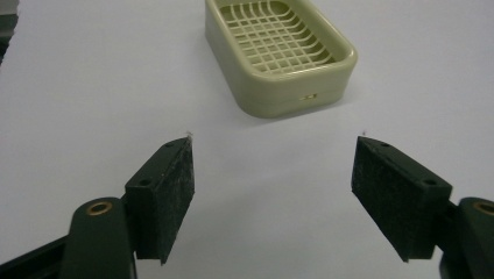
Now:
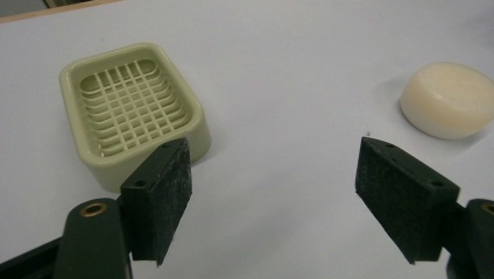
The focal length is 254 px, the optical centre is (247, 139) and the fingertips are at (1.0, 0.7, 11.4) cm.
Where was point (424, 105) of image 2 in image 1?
out of view
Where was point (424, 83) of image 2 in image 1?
out of view
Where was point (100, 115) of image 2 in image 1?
[242, 42]
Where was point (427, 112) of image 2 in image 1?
out of view
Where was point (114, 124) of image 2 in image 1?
[257, 53]
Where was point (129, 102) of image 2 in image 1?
[267, 37]
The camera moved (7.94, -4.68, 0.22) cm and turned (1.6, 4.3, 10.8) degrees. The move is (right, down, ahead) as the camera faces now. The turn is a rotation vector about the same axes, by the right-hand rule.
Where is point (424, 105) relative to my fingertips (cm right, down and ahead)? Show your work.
Same point in image 1: out of view, so can't triangulate
Depth ≈ 19.7 cm
Right of the camera ≈ 13.9 cm
Down from the camera ≈ -2.7 cm
Offset = (right, down, depth) − fingertips = (13.9, -2.7, 19.7) − (1.0, 0.7, 11.4) = (12.9, -3.4, 8.3) cm
If I closed now, would that point be between the fingertips? no
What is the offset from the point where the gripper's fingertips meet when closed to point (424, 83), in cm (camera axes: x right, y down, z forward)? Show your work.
Same point in image 1: out of view, so can't triangulate
Depth ≈ 20.1 cm
Right of the camera ≈ 14.2 cm
Down from the camera ≈ -4.6 cm
Offset = (right, down, depth) − fingertips = (14.2, -4.6, 20.1) − (1.0, 0.7, 11.4) = (13.2, -5.3, 8.7) cm
If I closed now, would that point be between the fingertips? no
